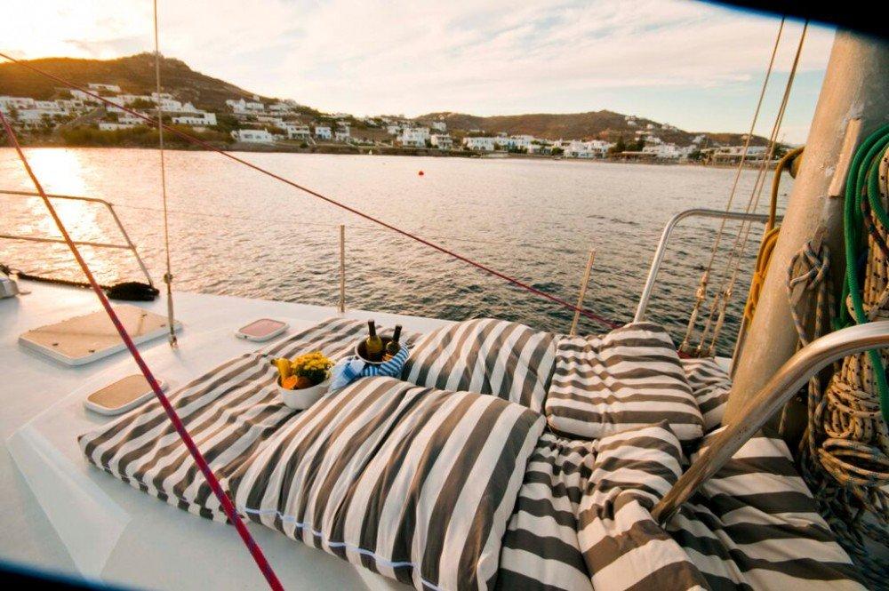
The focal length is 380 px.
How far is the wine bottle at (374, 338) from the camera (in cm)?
213.7
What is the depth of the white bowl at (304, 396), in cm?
190.1
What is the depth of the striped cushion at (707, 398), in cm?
190.8
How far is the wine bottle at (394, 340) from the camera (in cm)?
217.0
